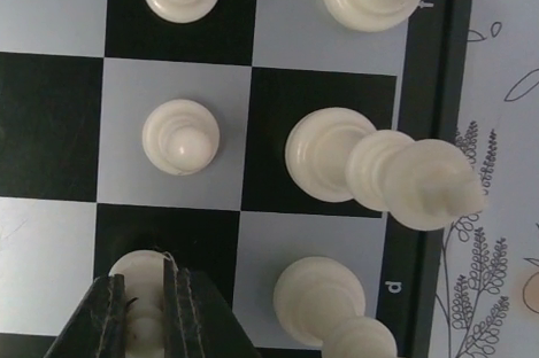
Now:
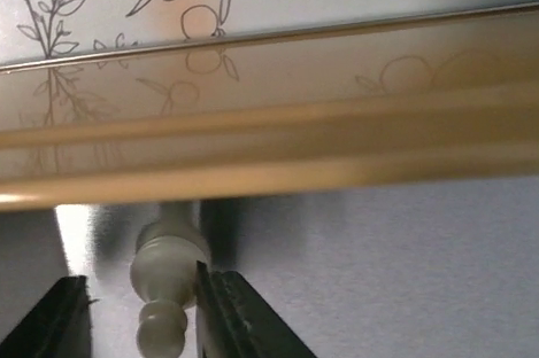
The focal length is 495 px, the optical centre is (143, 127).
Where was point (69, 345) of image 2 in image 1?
on the gripper
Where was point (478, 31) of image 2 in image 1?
out of view
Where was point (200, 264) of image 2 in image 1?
on the gripper
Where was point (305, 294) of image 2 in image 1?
out of view
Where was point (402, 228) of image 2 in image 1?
out of view
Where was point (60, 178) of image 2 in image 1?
out of view
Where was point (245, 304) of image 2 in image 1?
on the gripper
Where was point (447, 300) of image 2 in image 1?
out of view
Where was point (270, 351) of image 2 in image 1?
on the gripper
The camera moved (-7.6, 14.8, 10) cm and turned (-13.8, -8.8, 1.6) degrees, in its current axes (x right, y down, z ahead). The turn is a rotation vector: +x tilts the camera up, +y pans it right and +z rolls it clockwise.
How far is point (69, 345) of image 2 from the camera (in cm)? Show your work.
Same point in image 1: it moves with the camera, so can't triangulate
Depth by eye ≈ 6.5 cm
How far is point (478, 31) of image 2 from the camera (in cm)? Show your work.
Same point in image 1: out of view, so can't triangulate
Depth by eye ≈ 7.2 cm
